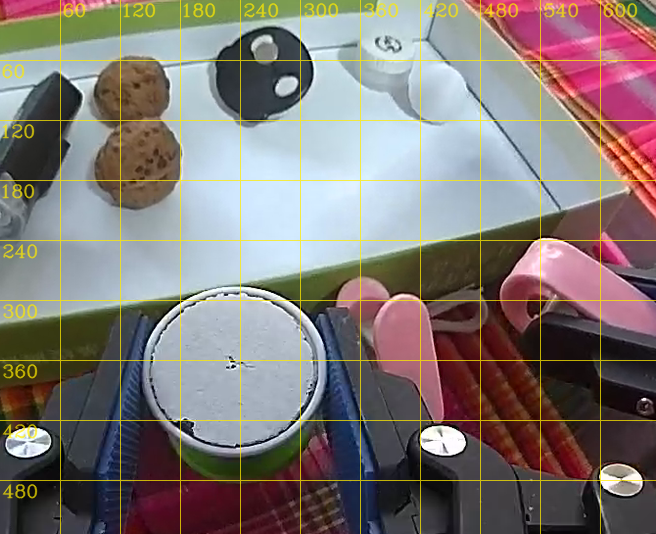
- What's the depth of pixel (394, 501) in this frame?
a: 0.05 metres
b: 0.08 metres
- b
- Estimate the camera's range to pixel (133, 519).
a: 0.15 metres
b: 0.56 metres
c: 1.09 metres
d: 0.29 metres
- a
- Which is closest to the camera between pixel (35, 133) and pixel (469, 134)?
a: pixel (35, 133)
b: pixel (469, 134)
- a
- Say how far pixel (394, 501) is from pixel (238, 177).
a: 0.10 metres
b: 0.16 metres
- b
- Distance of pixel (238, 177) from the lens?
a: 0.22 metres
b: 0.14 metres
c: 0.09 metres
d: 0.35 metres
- a
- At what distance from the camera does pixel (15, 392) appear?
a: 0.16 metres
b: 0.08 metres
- a
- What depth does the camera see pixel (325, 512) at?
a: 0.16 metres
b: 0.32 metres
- a
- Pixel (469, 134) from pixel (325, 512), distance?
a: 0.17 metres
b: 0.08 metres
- a
